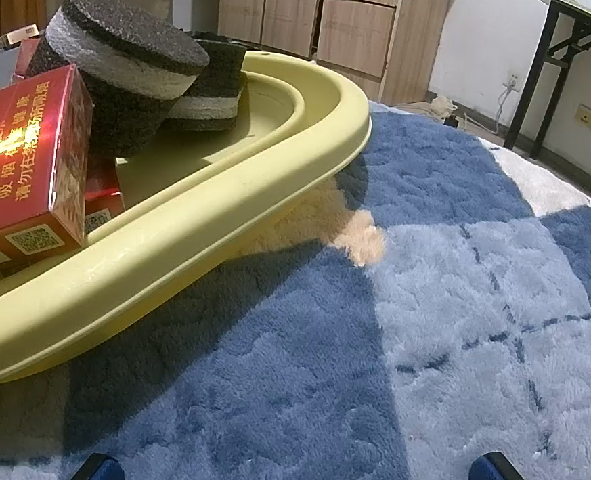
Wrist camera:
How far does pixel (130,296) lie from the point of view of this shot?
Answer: approximately 101 mm
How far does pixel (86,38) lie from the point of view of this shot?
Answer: approximately 127 mm
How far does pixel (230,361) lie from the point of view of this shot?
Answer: approximately 121 mm
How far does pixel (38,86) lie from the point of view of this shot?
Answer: approximately 111 mm
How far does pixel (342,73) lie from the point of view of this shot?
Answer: approximately 1766 mm
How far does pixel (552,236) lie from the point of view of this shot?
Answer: approximately 184 mm
